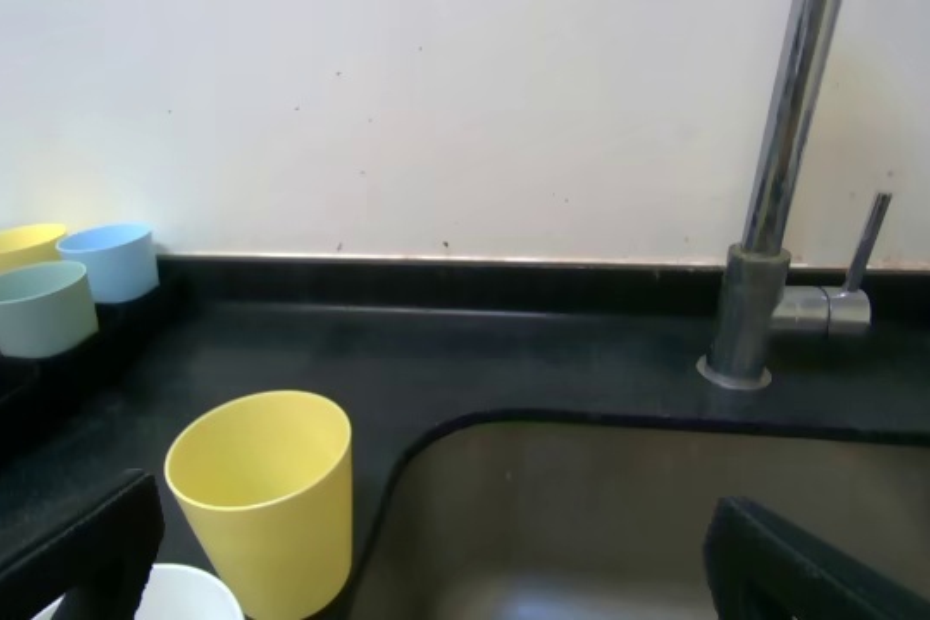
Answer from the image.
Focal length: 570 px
Horizontal centring check: should the yellow cup at pixel 257,464 move left or right, with the camera held still?

right

In this image, would the black tray at pixel 19,395 be right or left of the yellow cup at pixel 257,464?

left

Which vertical direction in the frame gets the yellow cup at pixel 257,464 over to the green cup at pixel 31,302?

up

If someone dragged the green cup at pixel 31,302 to the yellow cup at pixel 257,464, would that drag bring the object closer to the camera or farther from it?

closer

Compared to the yellow cup at pixel 257,464, does the green cup at pixel 31,302 lie to the left or the right in this wrist-camera image?

left

